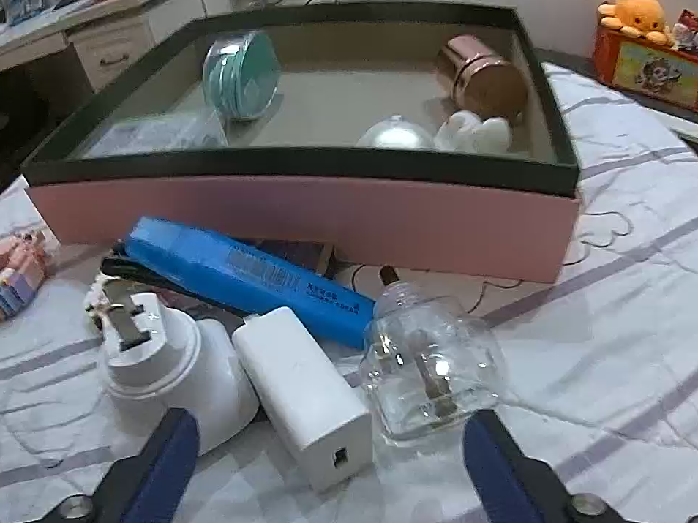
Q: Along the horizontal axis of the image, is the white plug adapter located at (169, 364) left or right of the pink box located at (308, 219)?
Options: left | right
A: left
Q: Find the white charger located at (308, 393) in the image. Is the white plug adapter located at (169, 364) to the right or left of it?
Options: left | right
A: left
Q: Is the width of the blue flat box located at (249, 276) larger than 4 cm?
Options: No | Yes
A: No
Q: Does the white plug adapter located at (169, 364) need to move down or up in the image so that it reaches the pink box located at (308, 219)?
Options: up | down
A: up
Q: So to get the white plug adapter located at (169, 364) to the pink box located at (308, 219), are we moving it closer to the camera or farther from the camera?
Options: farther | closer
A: farther
